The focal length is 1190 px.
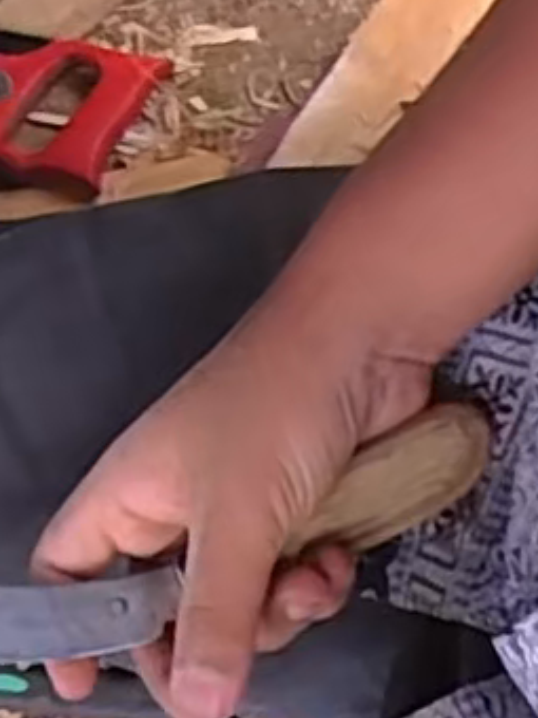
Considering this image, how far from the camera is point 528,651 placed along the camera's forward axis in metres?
0.281

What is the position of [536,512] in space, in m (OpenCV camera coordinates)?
(0.064, 0.036, 0.304)

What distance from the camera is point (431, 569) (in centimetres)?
37.2

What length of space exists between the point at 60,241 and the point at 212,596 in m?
0.182

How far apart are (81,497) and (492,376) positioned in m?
0.137

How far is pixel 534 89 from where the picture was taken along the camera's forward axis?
1.159 ft

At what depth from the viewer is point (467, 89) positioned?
1.183ft

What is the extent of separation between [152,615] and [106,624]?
0.015 meters

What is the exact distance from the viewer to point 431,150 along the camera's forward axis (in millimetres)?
359

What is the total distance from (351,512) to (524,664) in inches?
3.84

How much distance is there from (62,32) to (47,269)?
0.985 ft

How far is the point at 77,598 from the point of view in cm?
38.3

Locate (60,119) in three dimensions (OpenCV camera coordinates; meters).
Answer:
(-0.126, -0.144, 0.702)

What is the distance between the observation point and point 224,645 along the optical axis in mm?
349

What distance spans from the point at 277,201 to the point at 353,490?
146 millimetres

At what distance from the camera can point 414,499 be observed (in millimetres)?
374

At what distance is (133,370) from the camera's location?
44.7cm

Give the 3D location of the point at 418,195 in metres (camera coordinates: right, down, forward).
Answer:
(0.044, -0.049, 0.358)
